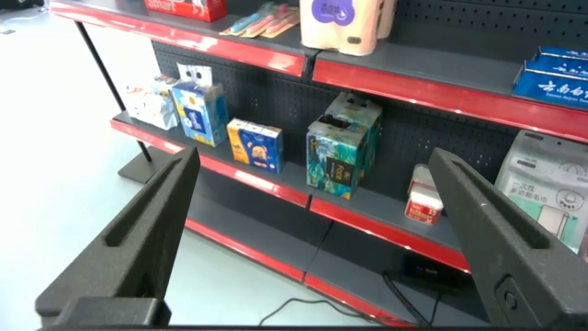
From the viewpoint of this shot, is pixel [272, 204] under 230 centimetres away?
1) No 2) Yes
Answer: 2
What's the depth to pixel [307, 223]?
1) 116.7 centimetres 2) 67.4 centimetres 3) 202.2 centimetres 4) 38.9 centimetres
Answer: 1
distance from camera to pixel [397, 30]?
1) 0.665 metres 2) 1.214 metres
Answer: 1
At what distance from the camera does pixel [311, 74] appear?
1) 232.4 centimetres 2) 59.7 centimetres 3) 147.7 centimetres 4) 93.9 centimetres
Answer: 2
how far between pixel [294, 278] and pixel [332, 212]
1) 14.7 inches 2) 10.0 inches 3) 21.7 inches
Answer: 1
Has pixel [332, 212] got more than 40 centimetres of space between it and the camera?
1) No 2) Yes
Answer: 2
